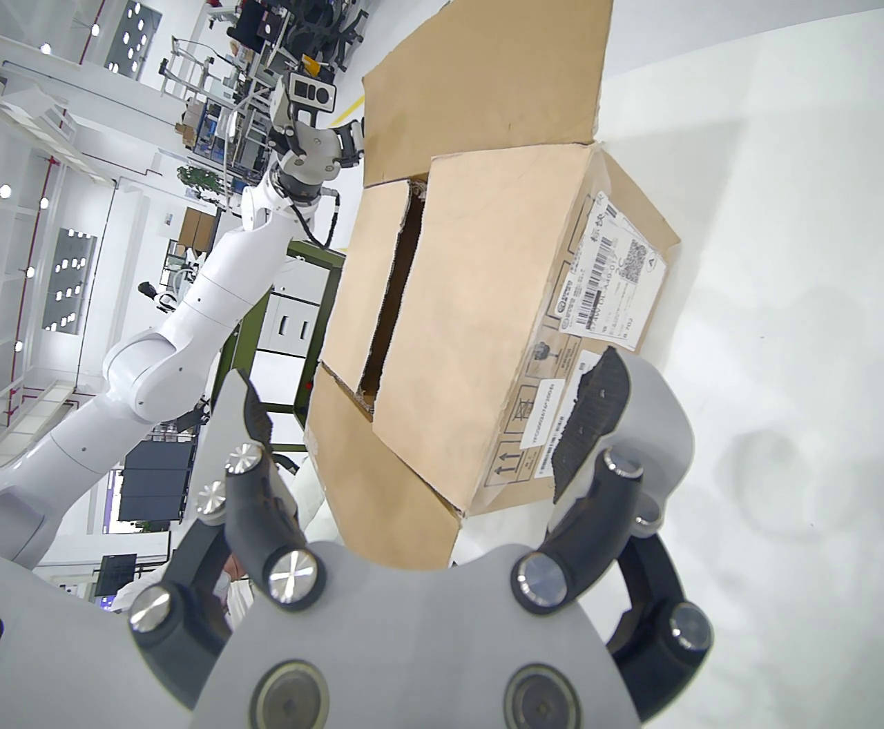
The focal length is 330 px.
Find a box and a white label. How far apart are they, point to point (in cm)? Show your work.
Box: pixel (476, 277), depth ≈ 22.1 cm
White label: pixel (608, 269), depth ≈ 21.1 cm
Difference in the image plane ≈ 8.6 cm
Depth difference = 22.1 - 21.1 = 1.0 cm
Straight-line distance = sqrt(difference in the image plane^2 + depth difference^2) = sqrt(8.6^2 + 1.0^2) = 8.7 cm
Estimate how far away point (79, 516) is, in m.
3.958
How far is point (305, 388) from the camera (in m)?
1.352
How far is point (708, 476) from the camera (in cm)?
22.9
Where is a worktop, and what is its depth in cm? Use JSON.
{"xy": [760, 208], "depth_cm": 22.3}
